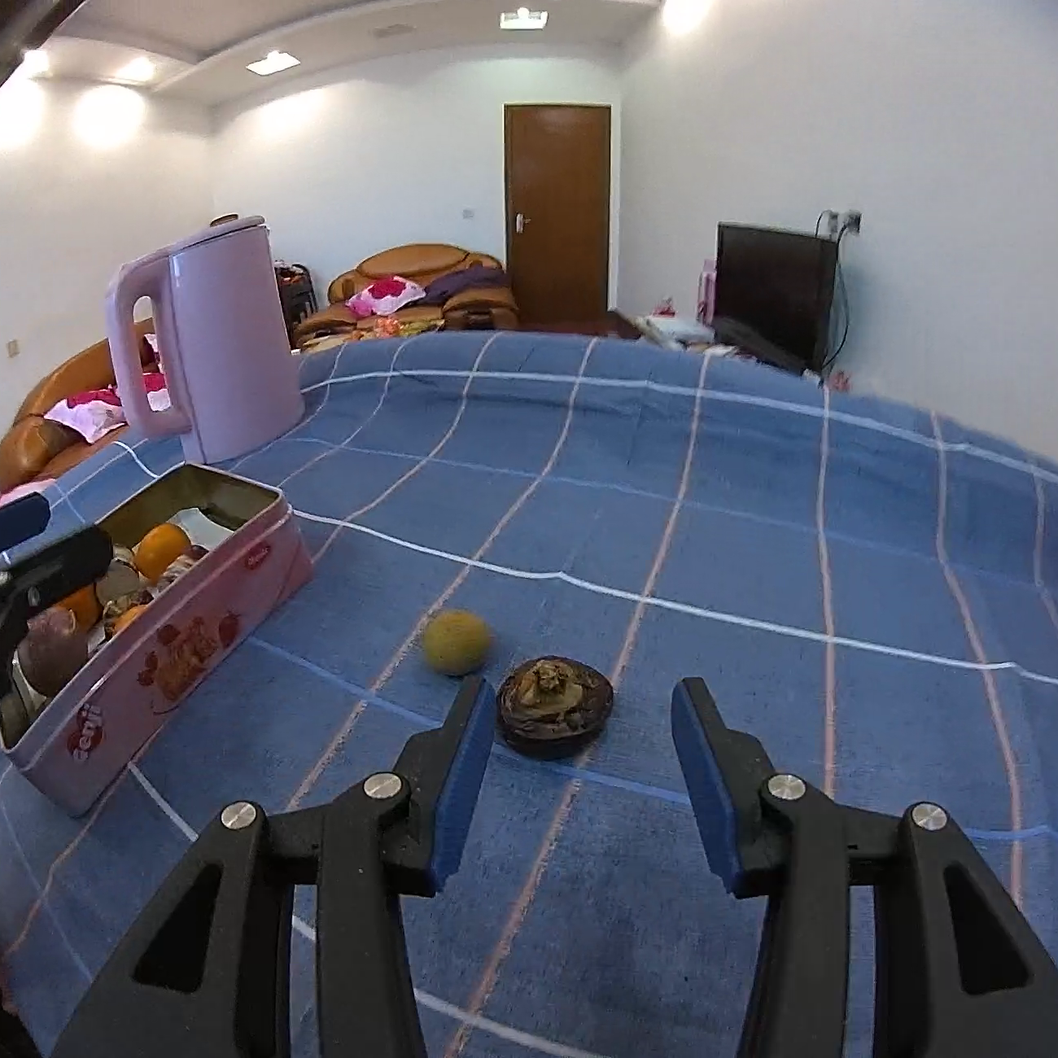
Question: Would the blue checked cloth near x=865, y=570 appear on the left or right if this photo were shown unmirrored?
Answer: Right

Question: Which way should the orange near x=164, y=541 slide to get closer to the centre of the photo, left or right?
Answer: Right

Question: Suppose a tracker confused the two and placed the small yellow fruit near x=453, y=640 at the orange near x=164, y=541's location. In the image, is its error toward the left or right?
Answer: Left

